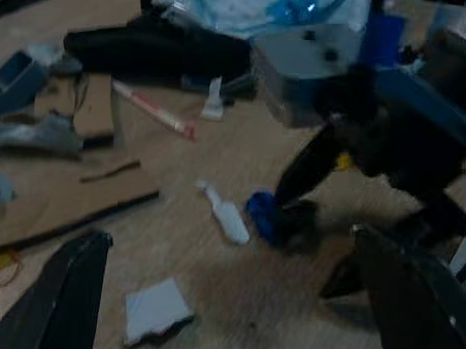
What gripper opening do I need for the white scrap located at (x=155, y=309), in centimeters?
3.8 cm.
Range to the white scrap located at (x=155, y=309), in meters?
0.248 m.
